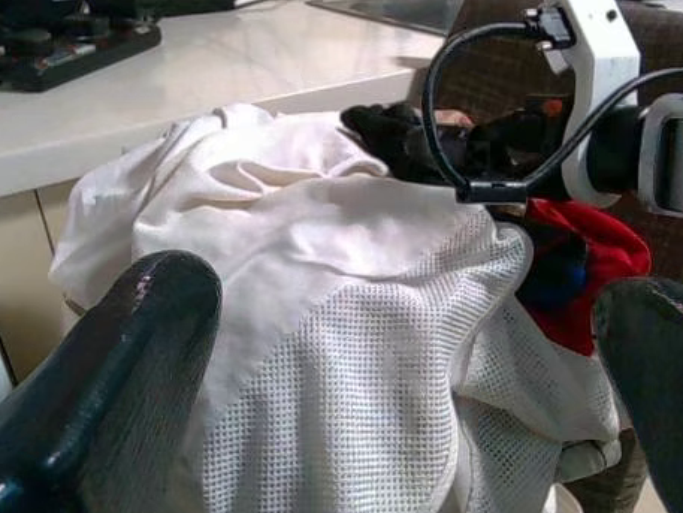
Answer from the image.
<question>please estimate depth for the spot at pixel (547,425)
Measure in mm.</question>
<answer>roughly 303 millimetres</answer>
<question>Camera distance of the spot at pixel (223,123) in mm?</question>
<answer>roughly 390 millimetres</answer>
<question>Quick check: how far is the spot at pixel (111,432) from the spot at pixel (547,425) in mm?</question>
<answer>roughly 280 millimetres</answer>
